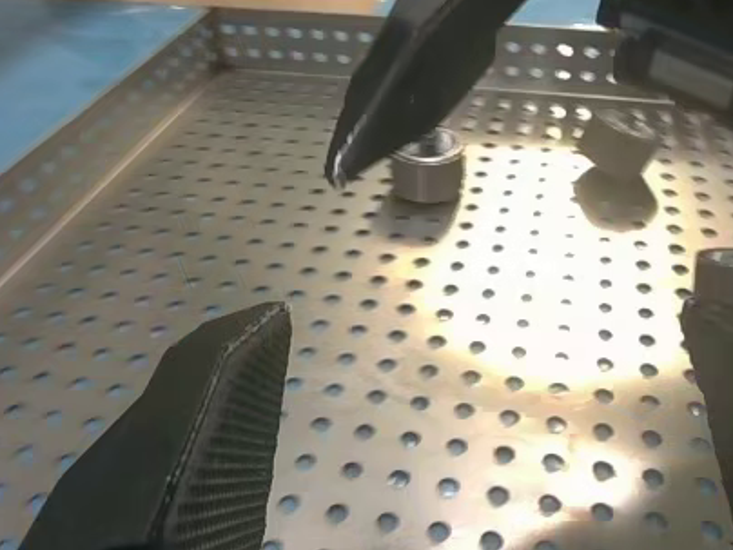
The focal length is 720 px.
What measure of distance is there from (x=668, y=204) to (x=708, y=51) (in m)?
0.185

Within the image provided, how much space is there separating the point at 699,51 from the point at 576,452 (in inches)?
4.81

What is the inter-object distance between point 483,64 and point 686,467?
0.136 m

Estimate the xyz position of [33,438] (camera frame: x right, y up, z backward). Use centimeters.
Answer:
(-10.6, -5.2, -23.4)

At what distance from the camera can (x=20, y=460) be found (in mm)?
228

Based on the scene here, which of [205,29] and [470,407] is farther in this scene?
[205,29]

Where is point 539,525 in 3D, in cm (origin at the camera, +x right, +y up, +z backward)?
(4.8, -6.9, -19.5)

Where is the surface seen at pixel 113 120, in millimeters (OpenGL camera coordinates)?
(-125, 77, -360)

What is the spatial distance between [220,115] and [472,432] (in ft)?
0.840

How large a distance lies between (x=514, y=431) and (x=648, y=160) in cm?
16.2

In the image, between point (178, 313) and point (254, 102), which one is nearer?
point (178, 313)

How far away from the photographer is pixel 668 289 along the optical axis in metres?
0.268

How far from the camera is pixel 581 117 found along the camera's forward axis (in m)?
0.380

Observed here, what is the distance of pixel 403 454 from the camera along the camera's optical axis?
0.217m

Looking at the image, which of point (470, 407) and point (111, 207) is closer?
point (470, 407)

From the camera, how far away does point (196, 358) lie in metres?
0.082

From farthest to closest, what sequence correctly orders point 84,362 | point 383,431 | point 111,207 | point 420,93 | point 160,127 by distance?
point 160,127
point 111,207
point 84,362
point 383,431
point 420,93

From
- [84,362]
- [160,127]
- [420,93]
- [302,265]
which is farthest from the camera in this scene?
[160,127]

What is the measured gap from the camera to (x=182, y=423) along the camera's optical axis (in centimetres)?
7.1

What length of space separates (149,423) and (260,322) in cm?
2.5

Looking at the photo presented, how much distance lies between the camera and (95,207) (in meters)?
0.337

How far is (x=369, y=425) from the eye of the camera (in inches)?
8.94

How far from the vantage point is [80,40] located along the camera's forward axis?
0.498 m
